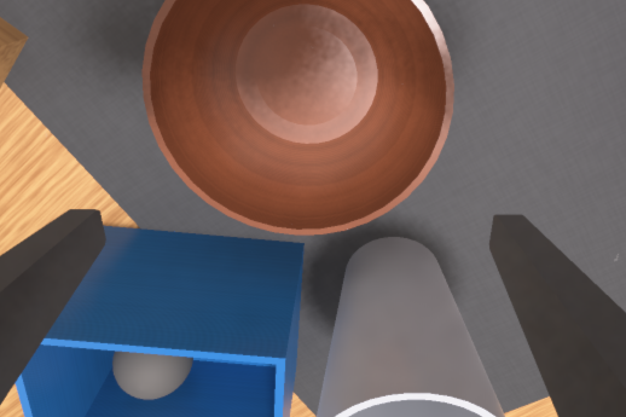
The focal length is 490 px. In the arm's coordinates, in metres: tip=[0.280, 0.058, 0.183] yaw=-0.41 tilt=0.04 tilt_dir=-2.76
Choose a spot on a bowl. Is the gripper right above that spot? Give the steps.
Bowl: pixel (297, 84)
Going straight down, the gripper lands at: (323, 96)
Offset right in the picture: about -0.012 m
Offset up in the picture: about 0.005 m
Picture right, in the arm's axes = (cos(yaw), sin(yaw)) = (cos(-0.41), sin(-0.41)) = (0.917, -0.399)
Picture up, in the arm's axes = (-sin(yaw), cos(yaw)) = (0.399, 0.917)
Move = offset right * picture right + offset up * picture up = -0.012 * (0.917, -0.399) + 0.005 * (0.399, 0.917) = (-0.009, 0.009) m
Target = tip + move = (0.280, 0.058) + (-0.009, 0.009) = (0.271, 0.067) m
Distance to move = sqrt((-0.009)^2 + 0.009^2) = 0.013 m
Lined up (within 0.02 m)? 0.013 < 0.02, so yes
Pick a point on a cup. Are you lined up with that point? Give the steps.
Cup: pixel (404, 359)
Going straight down, the gripper lands at: (323, 96)
Offset right in the picture: about 0.035 m
Offset up in the picture: about -0.071 m
Picture right, in the arm's axes = (cos(yaw), sin(yaw)) = (cos(-0.41), sin(-0.41)) = (0.917, -0.399)
Picture up, in the arm's axes = (-sin(yaw), cos(yaw)) = (0.399, 0.917)
Move = offset right * picture right + offset up * picture up = 0.035 * (0.917, -0.399) + (-0.071) * (0.399, 0.917) = (0.004, -0.079) m
Target = tip + move = (0.280, 0.058) + (0.004, -0.079) = (0.284, -0.021) m
Distance to move = sqrt(0.004^2 + (-0.079)^2) = 0.079 m
Lined up (within 0.02 m)? 0.079 >= 0.02, so no
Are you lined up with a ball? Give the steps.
Ball: pixel (150, 374)
Going straight down, the gripper lands at: (323, 96)
Offset right in the picture: about -0.088 m
Offset up in the picture: about -0.142 m
Picture right, in the arm's axes = (cos(yaw), sin(yaw)) = (cos(-0.41), sin(-0.41)) = (0.917, -0.399)
Picture up, in the arm's axes = (-sin(yaw), cos(yaw)) = (0.399, 0.917)
Move = offset right * picture right + offset up * picture up = -0.088 * (0.917, -0.399) + (-0.142) * (0.399, 0.917) = (-0.137, -0.095) m
Target = tip + move = (0.280, 0.058) + (-0.137, -0.095) = (0.143, -0.037) m
Distance to move = sqrt((-0.137)^2 + (-0.095)^2) = 0.167 m
Lined up (within 0.02 m)? 0.167 >= 0.02, so no
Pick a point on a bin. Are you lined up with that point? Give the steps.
Bin: pixel (178, 318)
Going straight down, the gripper lands at: (323, 96)
Offset right in the picture: about -0.059 m
Offset up in the picture: about -0.082 m
Picture right, in the arm's axes = (cos(yaw), sin(yaw)) = (cos(-0.41), sin(-0.41)) = (0.917, -0.399)
Picture up, in the arm's axes = (-sin(yaw), cos(yaw)) = (0.399, 0.917)
Move = offset right * picture right + offset up * picture up = -0.059 * (0.917, -0.399) + (-0.082) * (0.399, 0.917) = (-0.087, -0.052) m
Target = tip + move = (0.280, 0.058) + (-0.087, -0.052) = (0.193, 0.006) m
Distance to move = sqrt((-0.087)^2 + (-0.052)^2) = 0.101 m
Lined up (within 0.02 m)? 0.101 >= 0.02, so no
